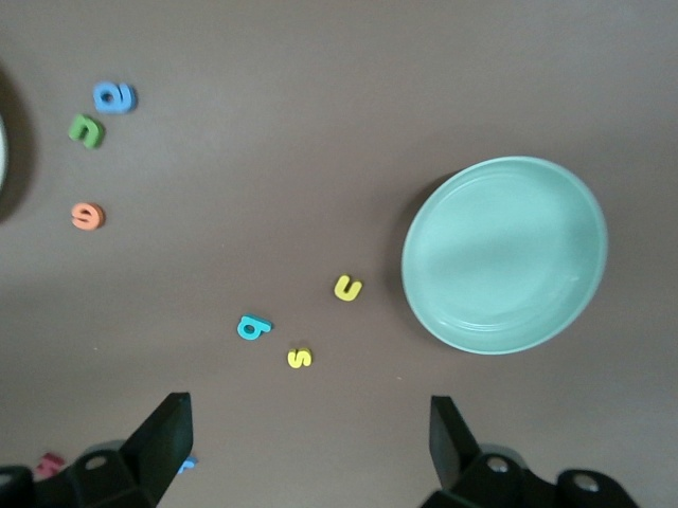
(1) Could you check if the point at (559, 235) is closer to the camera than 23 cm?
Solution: no
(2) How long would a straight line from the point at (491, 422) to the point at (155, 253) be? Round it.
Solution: 41 cm
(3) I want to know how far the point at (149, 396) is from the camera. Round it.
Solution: 45 cm
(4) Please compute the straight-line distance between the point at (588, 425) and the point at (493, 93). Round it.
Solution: 39 cm
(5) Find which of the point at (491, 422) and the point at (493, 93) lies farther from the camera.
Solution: the point at (491, 422)
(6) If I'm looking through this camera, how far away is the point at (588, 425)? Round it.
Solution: 48 cm
